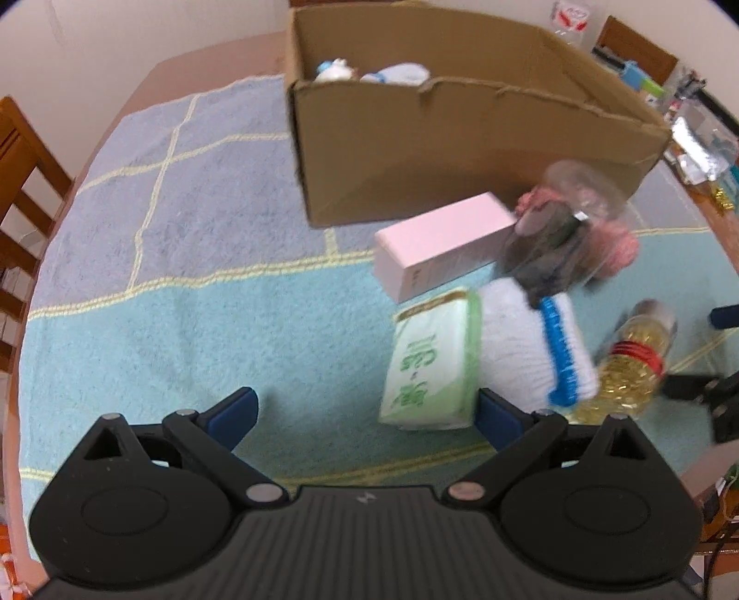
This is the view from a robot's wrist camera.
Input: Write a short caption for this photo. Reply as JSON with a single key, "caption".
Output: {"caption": "A robot gripper reaching over a table with household items beside an open cardboard box"}
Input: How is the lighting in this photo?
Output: Bright and fairly even
Input: The cardboard box @ (462, 153) and the green tissue pack @ (430, 365): which is further from the camera?
Output: The cardboard box.
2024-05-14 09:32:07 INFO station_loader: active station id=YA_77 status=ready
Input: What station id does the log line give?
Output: YA_77
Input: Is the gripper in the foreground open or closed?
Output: Open
Input: Seen from the camera, which is farther off, the point at (108, 142) or the pink box @ (439, 245)?
Output: It would be the point at (108, 142).
